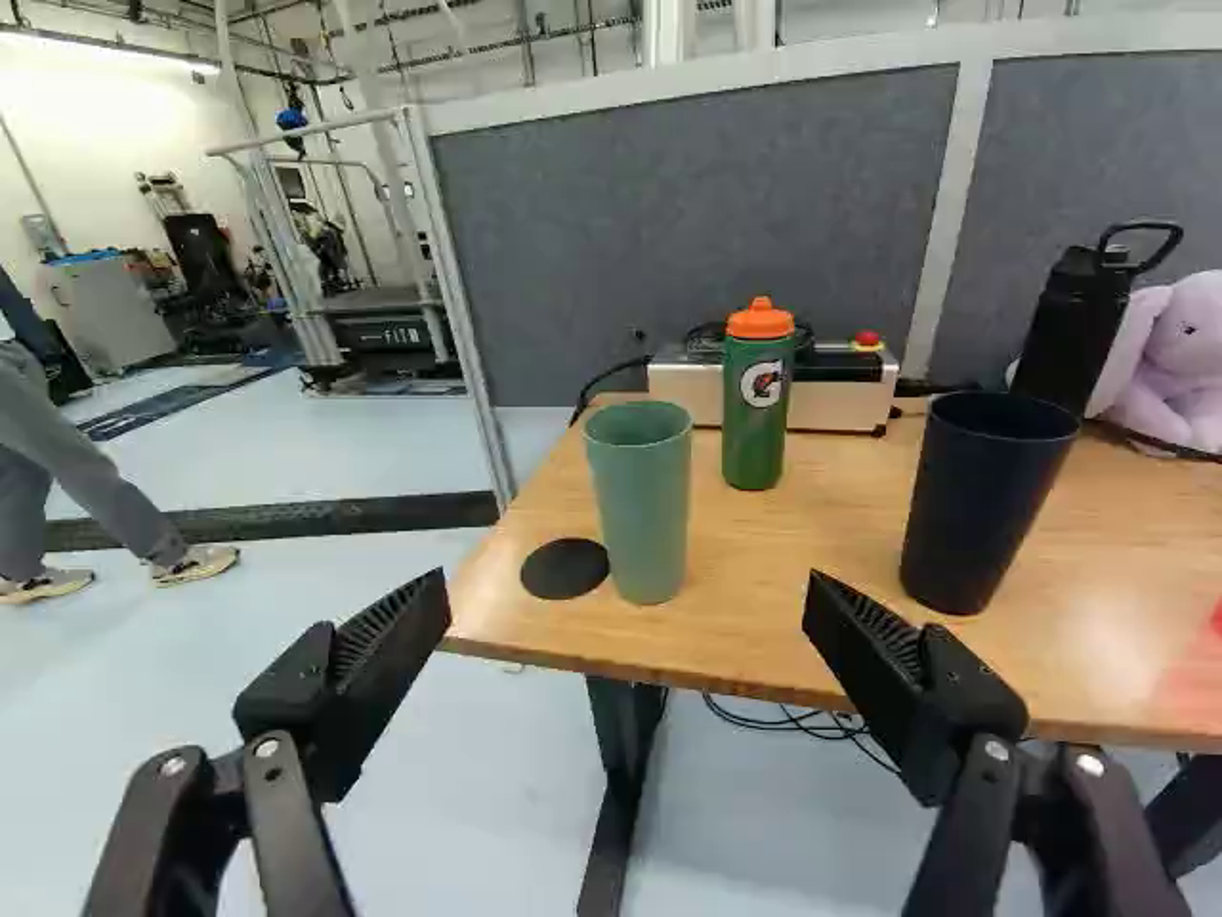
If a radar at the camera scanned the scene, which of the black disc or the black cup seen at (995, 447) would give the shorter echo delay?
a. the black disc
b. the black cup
b. the black cup

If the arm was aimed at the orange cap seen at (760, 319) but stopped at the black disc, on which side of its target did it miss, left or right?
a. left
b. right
a. left

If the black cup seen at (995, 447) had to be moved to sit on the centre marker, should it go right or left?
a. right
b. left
b. left

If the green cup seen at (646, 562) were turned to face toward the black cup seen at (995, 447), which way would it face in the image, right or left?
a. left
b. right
b. right

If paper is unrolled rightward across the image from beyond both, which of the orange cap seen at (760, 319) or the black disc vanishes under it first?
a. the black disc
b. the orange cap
a. the black disc

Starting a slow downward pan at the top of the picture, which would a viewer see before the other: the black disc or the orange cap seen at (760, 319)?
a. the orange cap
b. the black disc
a. the orange cap

